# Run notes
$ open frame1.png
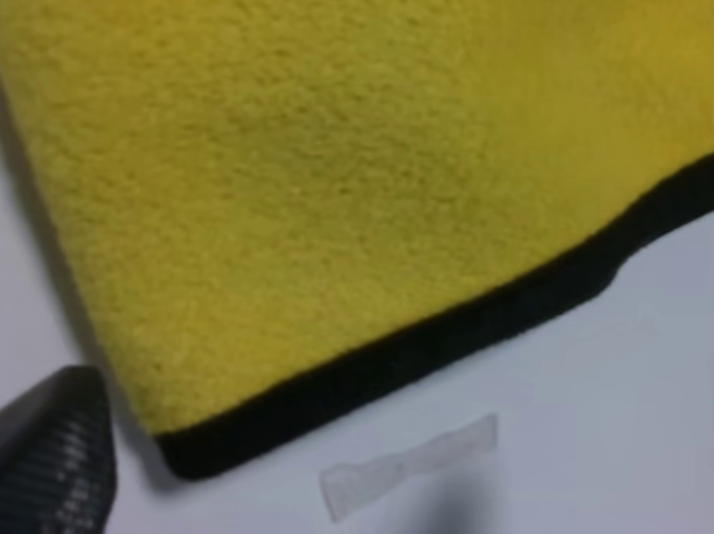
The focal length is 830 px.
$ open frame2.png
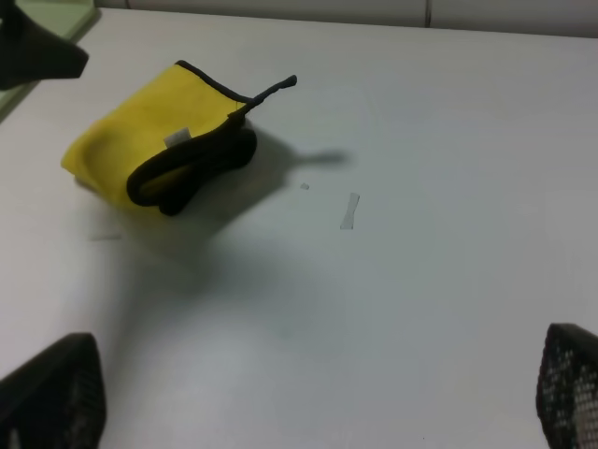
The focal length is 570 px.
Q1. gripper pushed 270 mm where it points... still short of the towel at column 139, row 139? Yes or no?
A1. Yes.

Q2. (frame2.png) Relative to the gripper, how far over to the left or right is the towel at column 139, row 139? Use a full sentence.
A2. For the fingers to line up with the towel at column 139, row 139, the hand should shift 120 mm left.

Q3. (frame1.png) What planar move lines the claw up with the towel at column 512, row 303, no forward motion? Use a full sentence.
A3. Aligning the claw with the towel at column 512, row 303 in the gripper's own frame takes 18 mm right and 1 mm up.

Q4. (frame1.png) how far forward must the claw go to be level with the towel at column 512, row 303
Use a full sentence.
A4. The approach depth from the fingertips to the towel at column 512, row 303 is about 30 mm.

